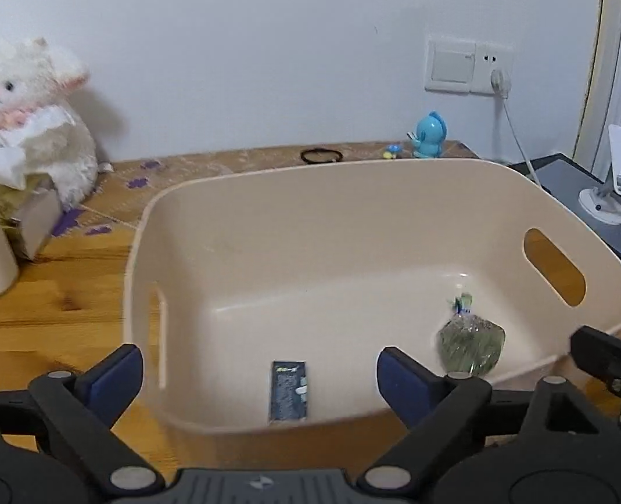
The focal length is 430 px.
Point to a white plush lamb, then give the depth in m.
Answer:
[35,125], 0.421 m

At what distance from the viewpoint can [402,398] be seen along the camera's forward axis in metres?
0.12

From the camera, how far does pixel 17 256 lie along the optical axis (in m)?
0.40

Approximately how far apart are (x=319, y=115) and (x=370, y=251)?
0.34 metres

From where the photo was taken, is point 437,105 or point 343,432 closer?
point 343,432

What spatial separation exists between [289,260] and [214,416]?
143 mm

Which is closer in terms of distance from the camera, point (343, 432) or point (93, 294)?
point (343, 432)

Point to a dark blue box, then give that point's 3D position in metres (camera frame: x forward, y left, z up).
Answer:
[289, 390], at (0.288, 0.013, -0.095)

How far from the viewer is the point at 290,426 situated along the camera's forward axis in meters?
0.15

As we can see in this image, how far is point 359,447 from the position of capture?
6.49 inches

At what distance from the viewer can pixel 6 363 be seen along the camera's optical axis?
0.29 meters

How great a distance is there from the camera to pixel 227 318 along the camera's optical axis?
35.3 centimetres

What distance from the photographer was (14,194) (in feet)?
1.29

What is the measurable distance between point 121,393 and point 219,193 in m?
0.21

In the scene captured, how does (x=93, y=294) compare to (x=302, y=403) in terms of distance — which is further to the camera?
(x=93, y=294)

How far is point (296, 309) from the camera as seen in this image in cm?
36.5

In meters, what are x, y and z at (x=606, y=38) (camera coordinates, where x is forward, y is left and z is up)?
(0.637, -0.606, 0.416)

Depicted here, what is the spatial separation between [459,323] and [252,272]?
174mm

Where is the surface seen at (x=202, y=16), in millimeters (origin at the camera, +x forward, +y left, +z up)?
(513, 139, 320)

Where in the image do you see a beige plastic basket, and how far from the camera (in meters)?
[377, 171], 0.338 meters
